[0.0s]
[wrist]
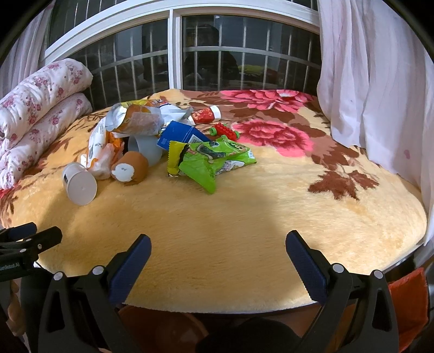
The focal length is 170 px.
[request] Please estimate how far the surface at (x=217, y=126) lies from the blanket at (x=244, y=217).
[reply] It comes to 0.240 m.
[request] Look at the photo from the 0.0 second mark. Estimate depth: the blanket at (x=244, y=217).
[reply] Around 0.175 m.
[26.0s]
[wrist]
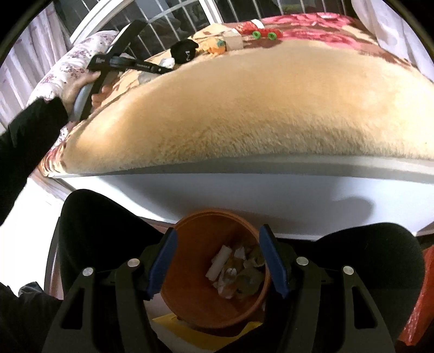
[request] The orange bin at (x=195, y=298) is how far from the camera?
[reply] The depth is 0.347 m.
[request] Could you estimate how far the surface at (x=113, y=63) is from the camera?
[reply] The depth is 0.174 m.
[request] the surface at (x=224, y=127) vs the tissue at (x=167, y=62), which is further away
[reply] The tissue at (x=167, y=62), I'd say.
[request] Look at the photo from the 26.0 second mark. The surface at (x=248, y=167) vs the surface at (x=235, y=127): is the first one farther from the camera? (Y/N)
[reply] Y
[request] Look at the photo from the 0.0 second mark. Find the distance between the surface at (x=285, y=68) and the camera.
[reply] It's 0.606 m away.
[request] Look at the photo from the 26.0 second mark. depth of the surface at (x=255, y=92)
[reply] Looks like 0.096 m.
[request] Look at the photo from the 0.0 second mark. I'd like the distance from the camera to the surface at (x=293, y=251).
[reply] Roughly 0.095 m.
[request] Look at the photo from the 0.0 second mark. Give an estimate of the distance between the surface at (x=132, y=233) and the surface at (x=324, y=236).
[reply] Close to 0.199 m.
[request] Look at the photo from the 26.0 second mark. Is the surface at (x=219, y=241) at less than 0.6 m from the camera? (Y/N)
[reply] Y
